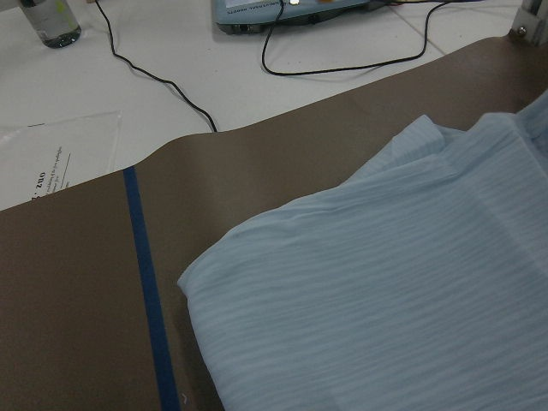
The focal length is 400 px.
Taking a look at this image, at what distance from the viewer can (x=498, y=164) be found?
0.898 feet

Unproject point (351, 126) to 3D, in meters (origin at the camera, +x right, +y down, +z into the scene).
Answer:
(0.064, -0.067, 0.329)

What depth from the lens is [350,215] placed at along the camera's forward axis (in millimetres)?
276

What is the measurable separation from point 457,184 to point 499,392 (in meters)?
0.14

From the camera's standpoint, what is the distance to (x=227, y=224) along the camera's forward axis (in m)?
0.29

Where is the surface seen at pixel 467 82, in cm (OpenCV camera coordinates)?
(16.5, -10.7, 34.0)

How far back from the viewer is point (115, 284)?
0.881 ft

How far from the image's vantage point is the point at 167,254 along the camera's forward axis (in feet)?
0.91

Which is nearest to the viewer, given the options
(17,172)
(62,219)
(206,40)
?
(62,219)

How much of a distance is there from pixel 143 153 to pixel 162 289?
0.28 meters

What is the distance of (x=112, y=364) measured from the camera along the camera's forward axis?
23.6cm

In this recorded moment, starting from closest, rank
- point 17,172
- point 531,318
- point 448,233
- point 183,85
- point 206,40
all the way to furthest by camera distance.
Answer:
1. point 531,318
2. point 448,233
3. point 17,172
4. point 183,85
5. point 206,40

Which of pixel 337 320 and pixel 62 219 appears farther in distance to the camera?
pixel 62 219

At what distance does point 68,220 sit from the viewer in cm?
30.8

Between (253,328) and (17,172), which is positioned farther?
(17,172)

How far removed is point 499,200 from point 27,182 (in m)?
0.51

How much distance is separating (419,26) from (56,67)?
0.57m

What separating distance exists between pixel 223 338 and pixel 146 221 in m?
0.12

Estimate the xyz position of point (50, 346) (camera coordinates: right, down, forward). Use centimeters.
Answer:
(-14.0, 8.7, 24.8)

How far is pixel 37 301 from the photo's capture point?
0.27 metres

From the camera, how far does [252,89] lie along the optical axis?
0.54 metres

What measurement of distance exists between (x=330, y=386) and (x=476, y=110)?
0.24m

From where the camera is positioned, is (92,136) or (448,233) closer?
(448,233)
